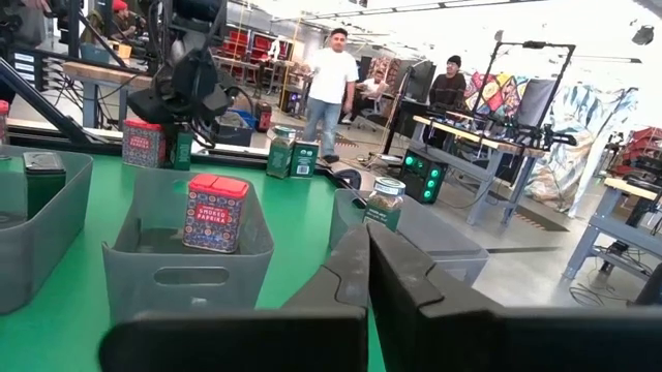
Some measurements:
how far in front of the tool tip is the red box at (215, 211), along the approach
[m]
Answer: 0.243 m
How far is the red box at (215, 211) displaced sideways from the gripper fingers? [m]
Answer: left: 0.138 m
